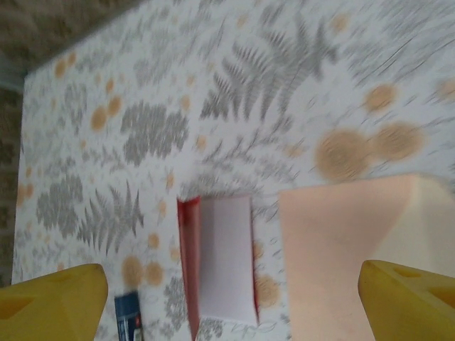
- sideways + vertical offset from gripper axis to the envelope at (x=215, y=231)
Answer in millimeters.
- left by 15 millimetres / down by 113 millimetres
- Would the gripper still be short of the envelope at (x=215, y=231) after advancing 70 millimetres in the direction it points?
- yes
